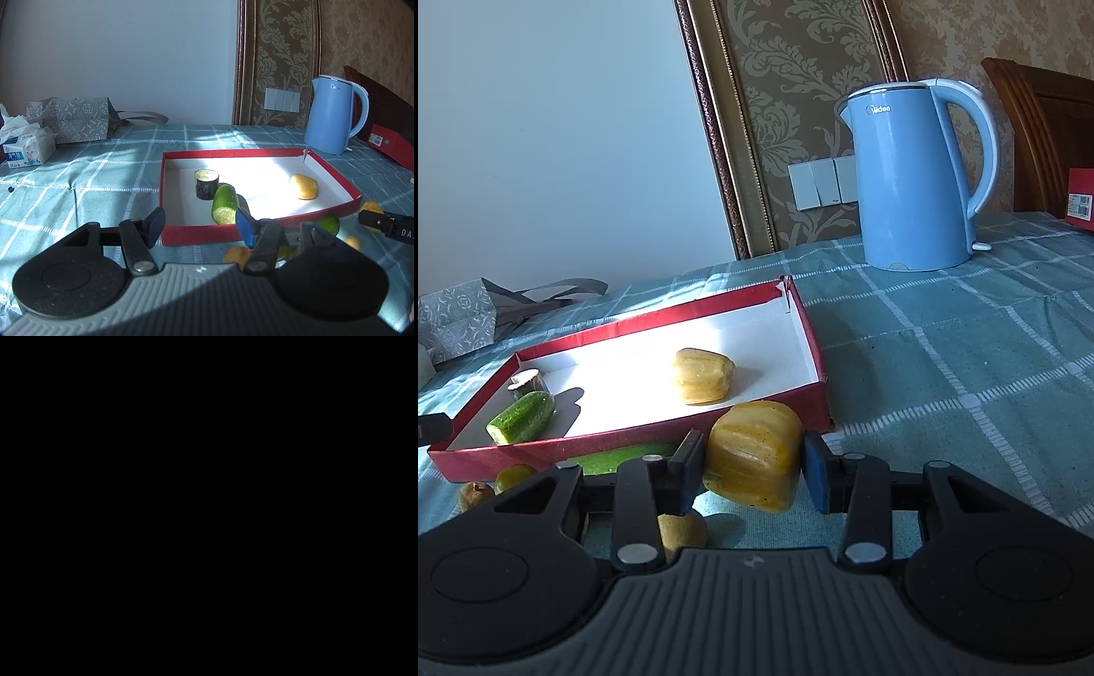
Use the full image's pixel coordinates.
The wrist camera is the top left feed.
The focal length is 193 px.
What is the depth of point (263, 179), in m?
0.333
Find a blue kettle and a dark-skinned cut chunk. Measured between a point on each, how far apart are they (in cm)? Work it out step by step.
Blue kettle: at (331, 114), depth ≈ 46.2 cm
Dark-skinned cut chunk: at (206, 187), depth ≈ 26.7 cm
Difference in the image plane ≈ 41.9 cm
Depth difference = 46.2 − 26.7 = 19.5 cm
Total distance = √(difference in the image plane² + depth difference²) = √(41.9² + 19.5²) = 46.2 cm
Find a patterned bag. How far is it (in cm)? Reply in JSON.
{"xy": [75, 119], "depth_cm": 44.5}
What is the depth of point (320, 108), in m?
0.484
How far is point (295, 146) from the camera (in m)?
0.520
